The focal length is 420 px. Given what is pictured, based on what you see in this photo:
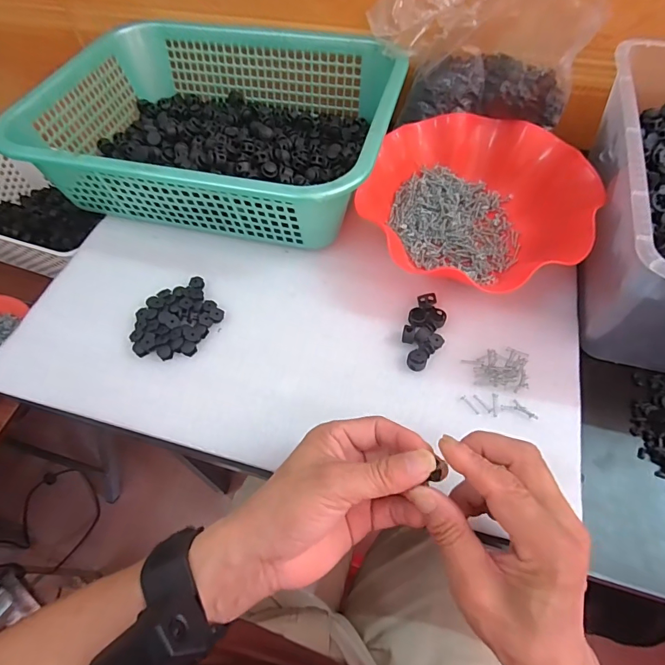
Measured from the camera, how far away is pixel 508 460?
245 mm

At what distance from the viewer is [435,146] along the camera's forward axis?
47.9 centimetres

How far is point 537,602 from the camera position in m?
0.211

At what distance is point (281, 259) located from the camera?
458 millimetres

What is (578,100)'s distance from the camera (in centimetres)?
50.8

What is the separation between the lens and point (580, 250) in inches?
14.58

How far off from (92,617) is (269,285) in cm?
29.9

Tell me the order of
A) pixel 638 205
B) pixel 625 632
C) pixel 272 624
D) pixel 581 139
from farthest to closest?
pixel 625 632
pixel 581 139
pixel 272 624
pixel 638 205

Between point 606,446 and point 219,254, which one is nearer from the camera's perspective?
point 606,446

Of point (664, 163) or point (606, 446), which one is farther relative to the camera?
point (664, 163)

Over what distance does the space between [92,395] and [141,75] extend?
461 mm

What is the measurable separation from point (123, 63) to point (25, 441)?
894 mm

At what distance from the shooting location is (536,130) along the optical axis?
0.451m

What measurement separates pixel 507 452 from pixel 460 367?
13.3 cm

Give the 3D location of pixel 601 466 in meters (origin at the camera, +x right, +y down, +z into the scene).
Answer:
(0.213, 0.107, 0.333)

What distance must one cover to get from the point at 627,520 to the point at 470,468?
17.0cm

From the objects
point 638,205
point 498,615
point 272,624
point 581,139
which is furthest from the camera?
point 581,139

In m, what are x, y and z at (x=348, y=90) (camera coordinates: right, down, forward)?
(0.020, -0.311, 0.549)

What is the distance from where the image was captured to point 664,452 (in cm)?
33.3

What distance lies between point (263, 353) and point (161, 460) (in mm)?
846

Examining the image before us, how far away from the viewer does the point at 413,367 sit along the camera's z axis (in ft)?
1.223

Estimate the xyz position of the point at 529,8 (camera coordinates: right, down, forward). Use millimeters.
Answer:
(203, -334, 442)

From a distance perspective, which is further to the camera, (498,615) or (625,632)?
(625,632)
